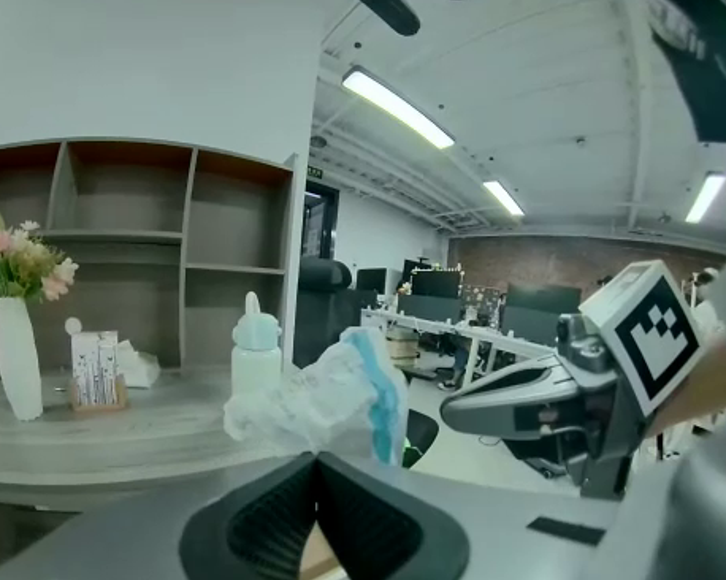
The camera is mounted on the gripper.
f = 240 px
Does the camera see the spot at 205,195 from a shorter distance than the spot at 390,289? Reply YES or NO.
YES.
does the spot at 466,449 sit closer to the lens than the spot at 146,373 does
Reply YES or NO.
NO.
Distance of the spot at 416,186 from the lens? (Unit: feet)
12.1 feet.
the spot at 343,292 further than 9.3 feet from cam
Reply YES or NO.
NO.
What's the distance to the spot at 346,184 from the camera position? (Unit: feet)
12.2 feet.
